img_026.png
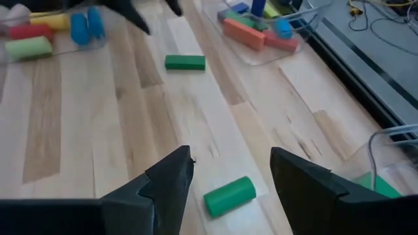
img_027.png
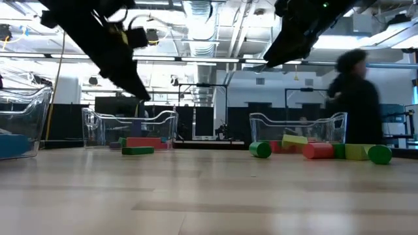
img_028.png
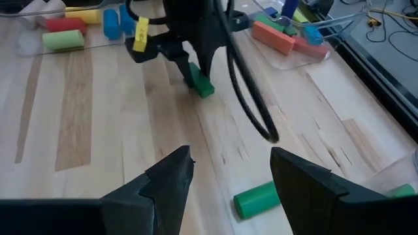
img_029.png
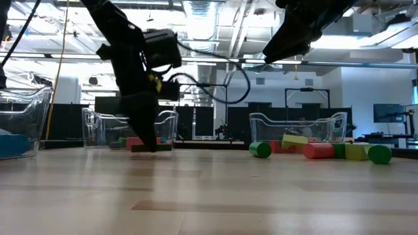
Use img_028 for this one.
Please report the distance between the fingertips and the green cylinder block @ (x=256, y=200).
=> 16.7 cm.
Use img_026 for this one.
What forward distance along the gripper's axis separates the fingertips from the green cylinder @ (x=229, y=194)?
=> 11.1 cm.
